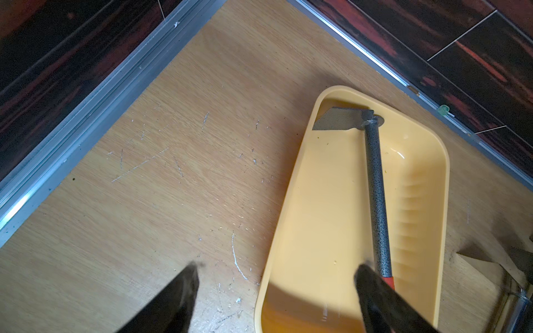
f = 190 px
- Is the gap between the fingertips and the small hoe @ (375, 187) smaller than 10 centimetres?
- No
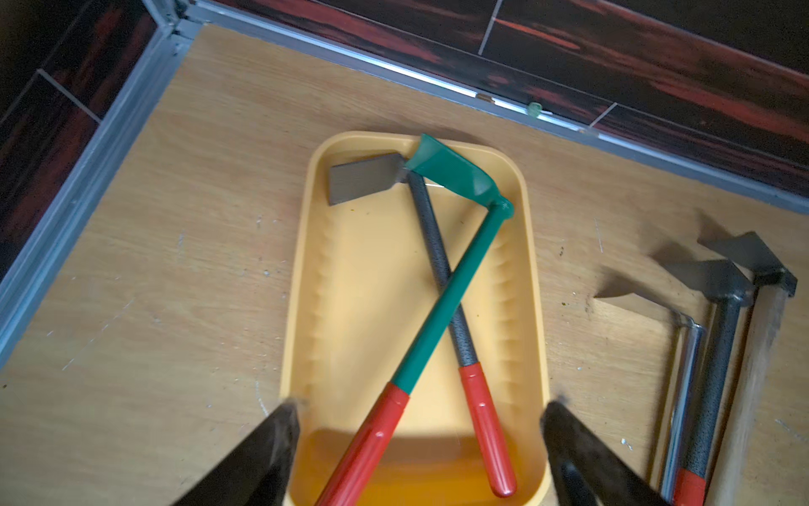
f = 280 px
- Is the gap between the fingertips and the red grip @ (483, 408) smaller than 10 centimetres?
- No
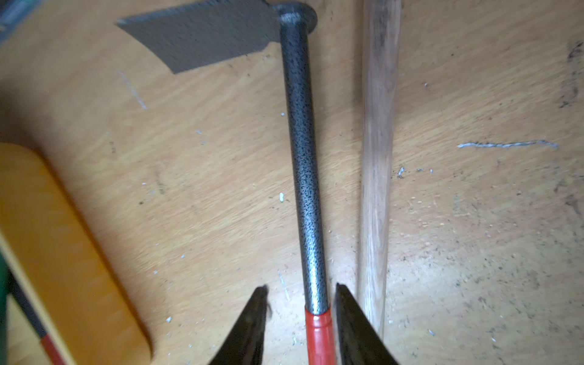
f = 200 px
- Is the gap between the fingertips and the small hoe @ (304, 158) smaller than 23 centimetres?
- Yes
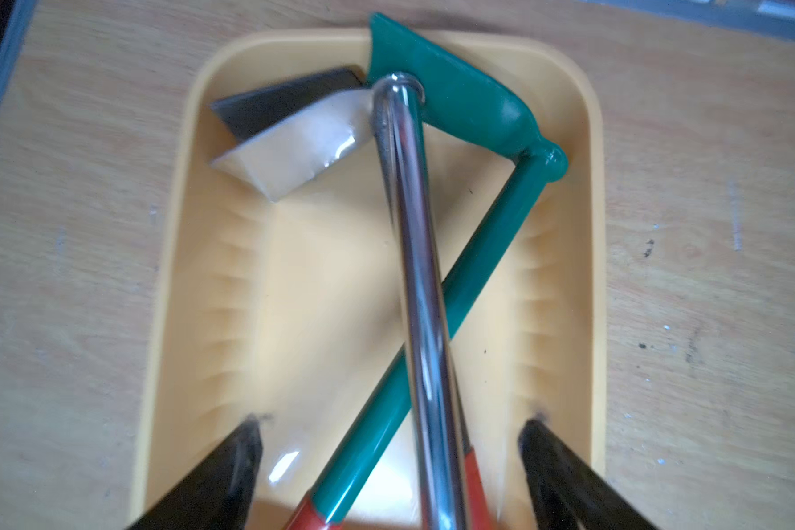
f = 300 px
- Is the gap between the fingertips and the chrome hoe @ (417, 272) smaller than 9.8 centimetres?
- Yes
